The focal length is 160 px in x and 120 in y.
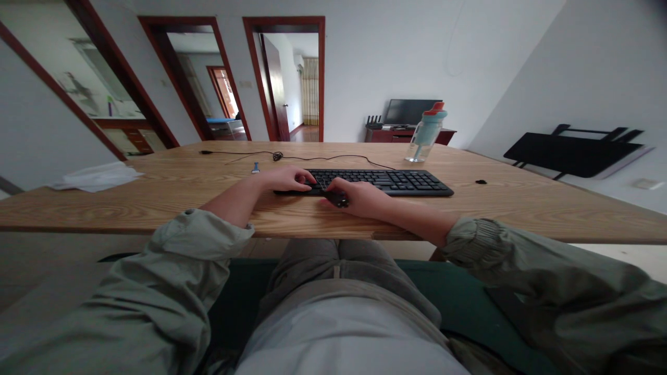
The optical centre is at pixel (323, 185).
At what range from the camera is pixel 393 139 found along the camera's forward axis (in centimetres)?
233.0

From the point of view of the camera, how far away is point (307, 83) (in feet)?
15.725

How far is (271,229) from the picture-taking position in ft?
0.935

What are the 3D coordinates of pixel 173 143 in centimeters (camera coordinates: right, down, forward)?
(-211.9, -78.0, 227.0)

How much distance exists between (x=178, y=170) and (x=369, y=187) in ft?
1.914

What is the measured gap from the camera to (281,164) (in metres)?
0.563

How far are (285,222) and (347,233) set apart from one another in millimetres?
114

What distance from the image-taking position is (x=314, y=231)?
278 millimetres

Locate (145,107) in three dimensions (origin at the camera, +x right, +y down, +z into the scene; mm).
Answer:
(-2134, -1242, 1927)

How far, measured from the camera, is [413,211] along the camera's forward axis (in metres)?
0.248

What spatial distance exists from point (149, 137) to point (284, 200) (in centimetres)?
328.9

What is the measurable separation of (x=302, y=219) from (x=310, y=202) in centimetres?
6.3

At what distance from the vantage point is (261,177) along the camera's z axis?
30.1cm

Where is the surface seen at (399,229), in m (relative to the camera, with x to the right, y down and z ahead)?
(0.127, 0.097, 0.266)

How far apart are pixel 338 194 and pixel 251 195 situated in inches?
5.94

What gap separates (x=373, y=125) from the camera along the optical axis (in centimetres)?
233.9

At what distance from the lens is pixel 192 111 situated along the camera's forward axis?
239.3cm

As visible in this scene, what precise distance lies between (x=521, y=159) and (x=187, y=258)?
312.3 centimetres
